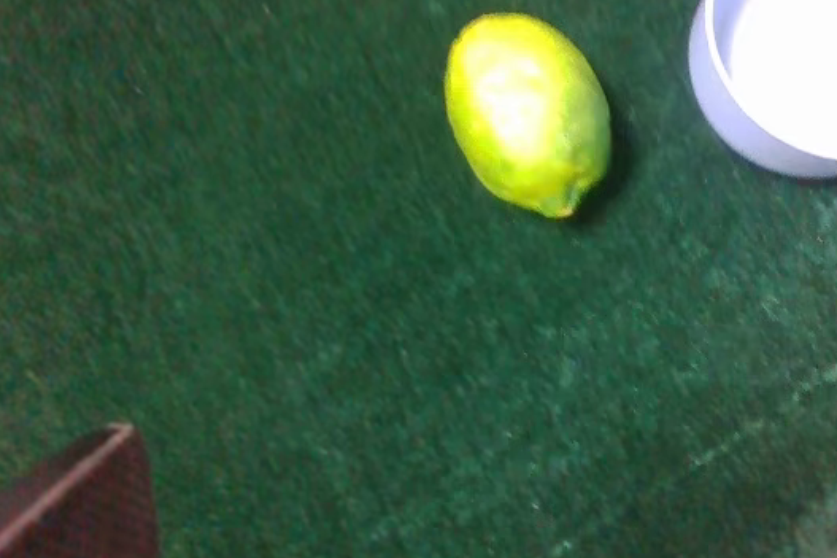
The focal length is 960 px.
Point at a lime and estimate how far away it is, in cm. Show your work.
Position in the image: (524, 96)
Opposite edges: (480, 16), (576, 208)
Apparent span = √((576 - 480)² + (208 - 16)²) = 215 px
Physical span ≈ 8.7 cm
Depth = focal length × physical span / apparent span = 960 × 8.7 / 215 = 38.8 cm
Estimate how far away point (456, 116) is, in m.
0.385
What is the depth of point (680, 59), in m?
0.437
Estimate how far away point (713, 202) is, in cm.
42.7
